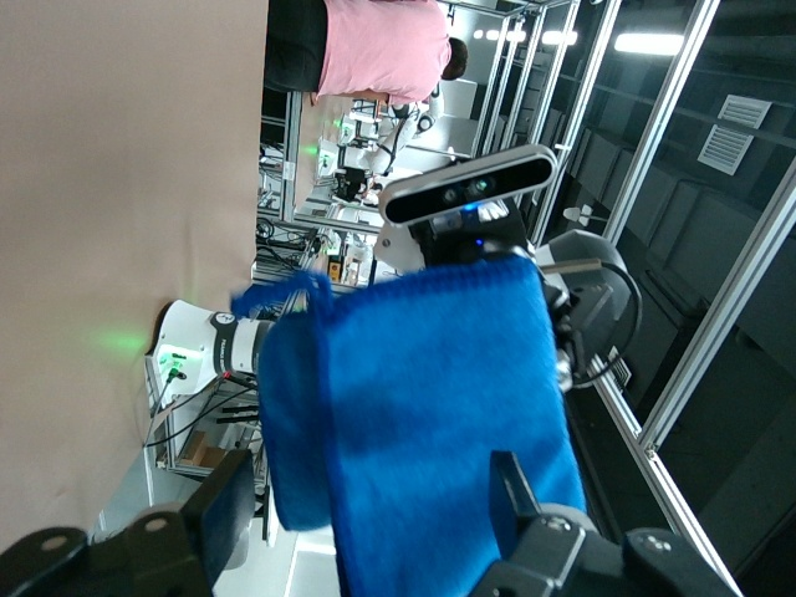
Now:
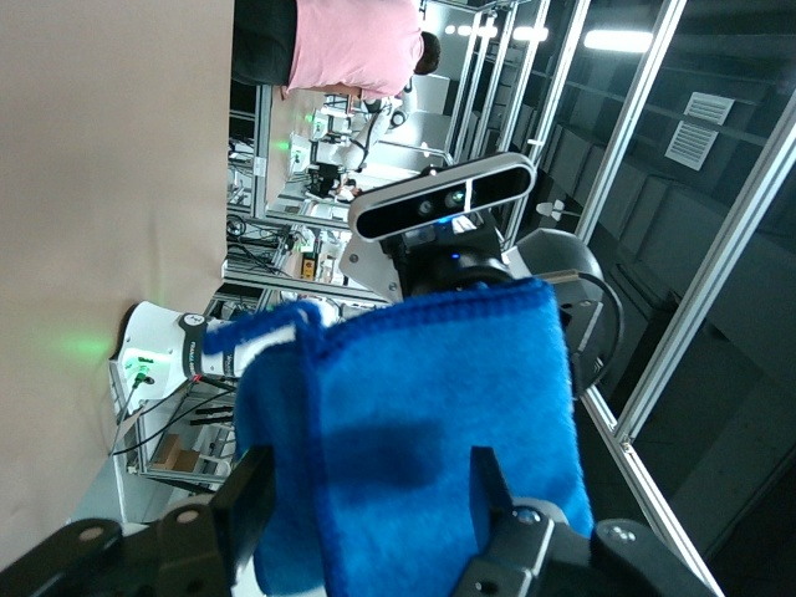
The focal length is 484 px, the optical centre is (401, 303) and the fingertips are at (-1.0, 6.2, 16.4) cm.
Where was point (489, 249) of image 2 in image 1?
[514, 237]
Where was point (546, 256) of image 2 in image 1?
[572, 251]
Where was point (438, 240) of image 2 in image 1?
[465, 227]
